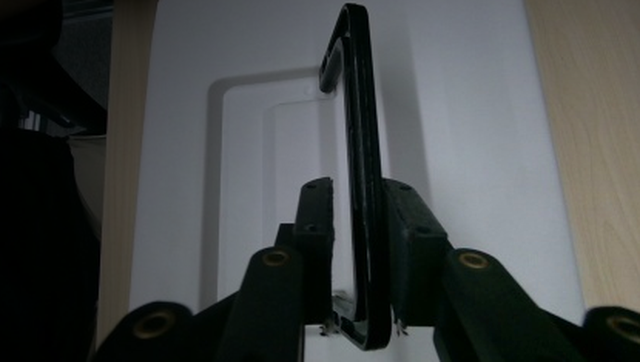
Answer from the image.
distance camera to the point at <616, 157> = 25.6 cm
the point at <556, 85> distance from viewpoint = 27.4 cm
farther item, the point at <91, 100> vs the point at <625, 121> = the point at <91, 100>
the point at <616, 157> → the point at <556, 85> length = 7.2 cm
